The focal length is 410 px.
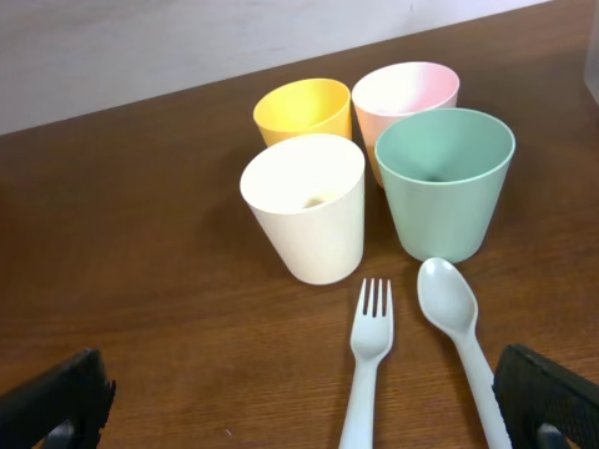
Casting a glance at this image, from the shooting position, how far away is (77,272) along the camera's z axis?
365 millimetres

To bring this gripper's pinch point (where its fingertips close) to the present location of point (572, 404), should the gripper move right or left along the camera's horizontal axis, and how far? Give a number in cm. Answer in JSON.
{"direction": "right", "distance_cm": 4.6}

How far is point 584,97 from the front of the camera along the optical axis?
367 mm

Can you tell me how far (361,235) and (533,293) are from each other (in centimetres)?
11.2

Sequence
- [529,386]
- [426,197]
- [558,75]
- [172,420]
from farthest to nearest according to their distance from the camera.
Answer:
1. [558,75]
2. [172,420]
3. [426,197]
4. [529,386]

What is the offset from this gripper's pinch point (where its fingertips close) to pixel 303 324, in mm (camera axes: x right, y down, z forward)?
(2, 33, 174)

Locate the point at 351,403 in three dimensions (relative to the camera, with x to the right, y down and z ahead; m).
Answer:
(0.028, 0.096, 0.216)

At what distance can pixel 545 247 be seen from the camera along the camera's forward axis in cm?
26.5

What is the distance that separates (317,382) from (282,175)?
0.136m

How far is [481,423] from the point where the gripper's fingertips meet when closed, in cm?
15.6

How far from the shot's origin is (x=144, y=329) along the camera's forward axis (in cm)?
29.9

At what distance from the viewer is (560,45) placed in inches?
17.49

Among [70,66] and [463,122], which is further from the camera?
[70,66]

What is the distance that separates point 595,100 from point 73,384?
44.5 cm

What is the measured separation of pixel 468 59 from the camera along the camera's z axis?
18.55 inches

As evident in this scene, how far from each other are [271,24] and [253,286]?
0.403 metres

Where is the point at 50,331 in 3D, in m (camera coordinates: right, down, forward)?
(-0.197, 0.084, 0.322)

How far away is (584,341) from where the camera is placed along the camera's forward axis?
0.218m

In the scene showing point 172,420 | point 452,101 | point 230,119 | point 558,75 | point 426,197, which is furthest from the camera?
point 230,119

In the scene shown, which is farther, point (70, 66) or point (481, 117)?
point (70, 66)

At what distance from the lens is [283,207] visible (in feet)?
0.955

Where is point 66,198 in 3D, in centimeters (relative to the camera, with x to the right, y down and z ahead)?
(-26.3, -2.9, 46.1)

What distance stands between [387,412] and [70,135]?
57.8 centimetres

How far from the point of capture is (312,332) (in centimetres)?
26.4

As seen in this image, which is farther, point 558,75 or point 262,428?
point 558,75

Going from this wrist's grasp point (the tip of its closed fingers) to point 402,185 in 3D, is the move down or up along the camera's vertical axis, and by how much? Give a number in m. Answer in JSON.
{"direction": "up", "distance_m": 0.056}

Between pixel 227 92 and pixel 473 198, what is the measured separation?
16.86 inches
